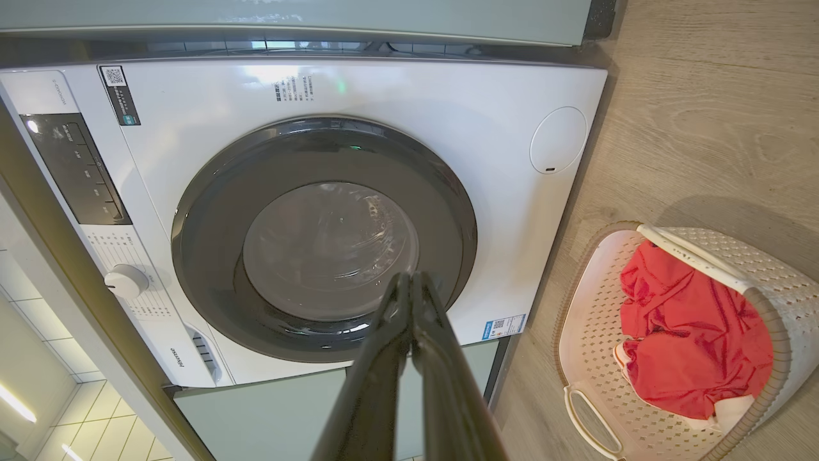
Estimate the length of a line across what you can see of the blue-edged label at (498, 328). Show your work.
Actual size ≈ 10.8 cm
Endpoints: (483, 331), (524, 323)
Size in pixels = √((524 − 483)² + (331 − 323)²) = 42 px
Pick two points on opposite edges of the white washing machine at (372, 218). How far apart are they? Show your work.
Actual size ≈ 82.1 cm
Endpoints: (74, 226), (561, 214)
Size in pixels = √((561 − 74)² + (226 − 214)²) = 487 px
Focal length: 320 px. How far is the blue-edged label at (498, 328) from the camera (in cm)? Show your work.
Distance from the camera = focal length × actual size / size in pixels = 320 × 10.8 / 42 = 82.3 cm
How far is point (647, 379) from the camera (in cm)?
42.9
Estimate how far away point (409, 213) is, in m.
0.53
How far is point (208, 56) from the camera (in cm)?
38.3
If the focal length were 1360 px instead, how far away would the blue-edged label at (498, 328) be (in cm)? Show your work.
Distance from the camera = focal length × actual size / size in pixels = 1360 × 10.8 / 42 = 349.7 cm
